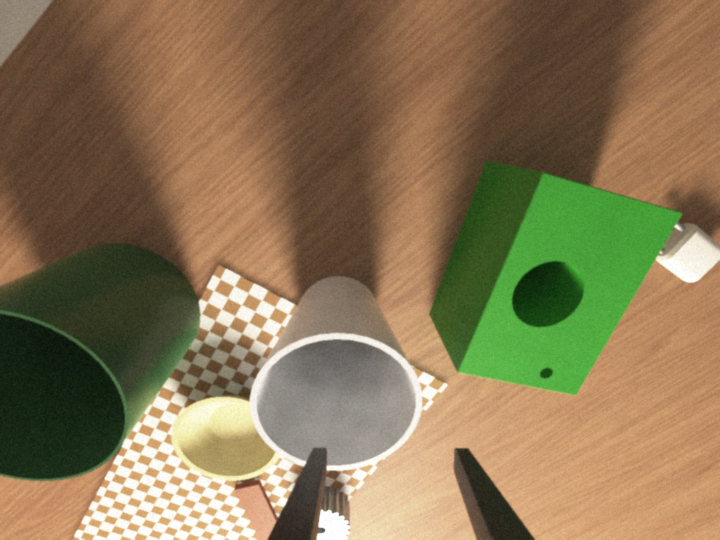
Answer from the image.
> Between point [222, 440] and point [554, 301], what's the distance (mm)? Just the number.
276
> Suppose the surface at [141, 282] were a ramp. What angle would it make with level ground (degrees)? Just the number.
89
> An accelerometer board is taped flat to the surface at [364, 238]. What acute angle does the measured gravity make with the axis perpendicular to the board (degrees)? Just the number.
0
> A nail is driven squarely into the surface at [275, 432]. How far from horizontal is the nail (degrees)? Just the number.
8
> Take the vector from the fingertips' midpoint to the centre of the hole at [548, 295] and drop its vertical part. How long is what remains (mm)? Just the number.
101
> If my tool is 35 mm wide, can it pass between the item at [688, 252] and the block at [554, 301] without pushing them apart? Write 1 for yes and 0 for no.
1
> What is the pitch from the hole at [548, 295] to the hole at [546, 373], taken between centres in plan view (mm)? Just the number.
52
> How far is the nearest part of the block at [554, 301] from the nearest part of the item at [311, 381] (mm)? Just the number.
31
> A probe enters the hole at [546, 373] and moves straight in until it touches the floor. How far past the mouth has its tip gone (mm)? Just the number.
4
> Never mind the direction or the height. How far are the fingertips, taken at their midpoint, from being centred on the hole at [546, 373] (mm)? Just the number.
101
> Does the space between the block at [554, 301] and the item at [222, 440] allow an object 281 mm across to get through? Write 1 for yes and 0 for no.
0
